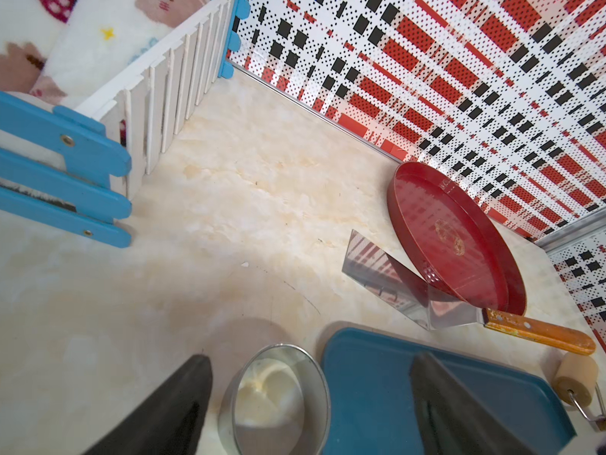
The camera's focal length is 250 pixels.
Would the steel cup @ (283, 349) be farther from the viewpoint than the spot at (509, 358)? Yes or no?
No.

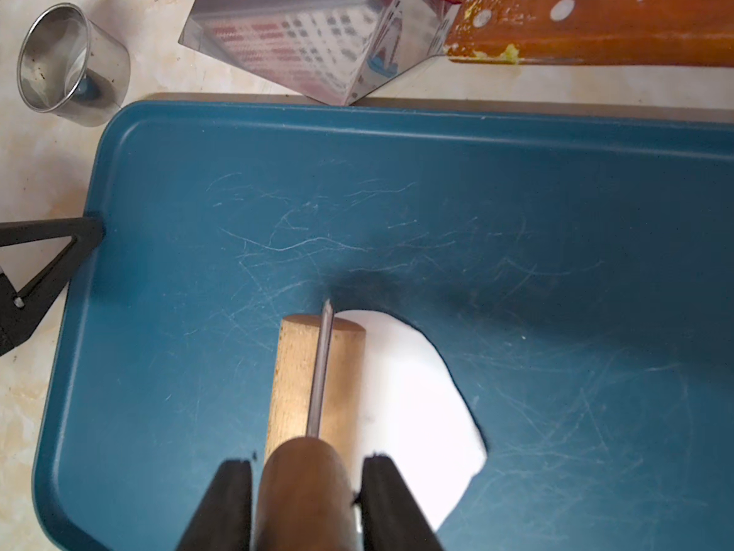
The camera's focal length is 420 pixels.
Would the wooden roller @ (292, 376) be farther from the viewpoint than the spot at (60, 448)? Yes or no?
No.

